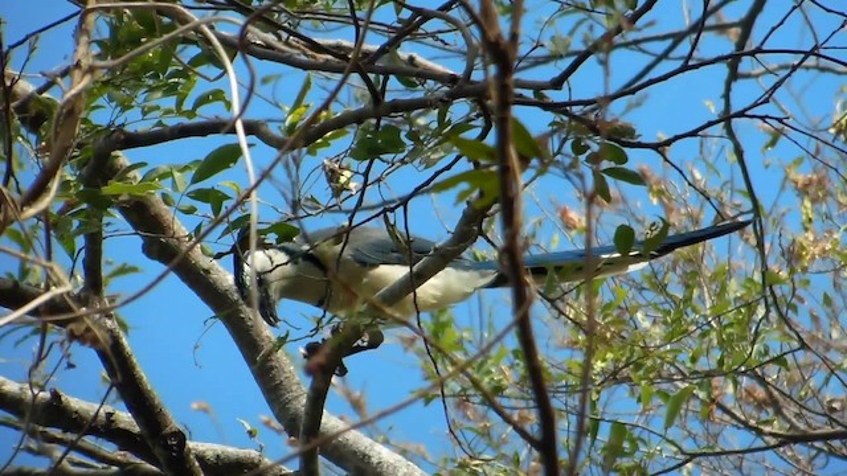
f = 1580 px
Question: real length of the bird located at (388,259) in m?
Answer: 0.47 m

